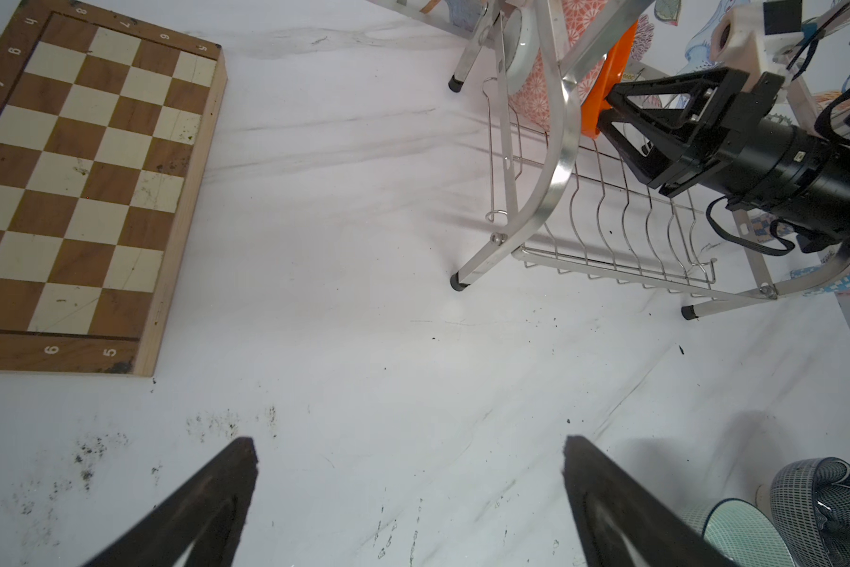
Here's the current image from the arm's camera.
Question: Sideways adjustment for the brown-and-cream chessboard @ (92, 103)?
(A) right 21.3 centimeters
(B) left 21.3 centimeters
Answer: B

Question: How far is the brown-and-cream chessboard in front of your fingers, counting only the direction they point?
(A) 9.1 centimeters
(B) 4.7 centimeters
(C) 17.7 centimeters
Answer: C

Question: Find the gripper-frame vertical offset from the pointing axis to the brown-and-cream chessboard.
(A) down 8.9 centimeters
(B) up 8.9 centimeters
Answer: B

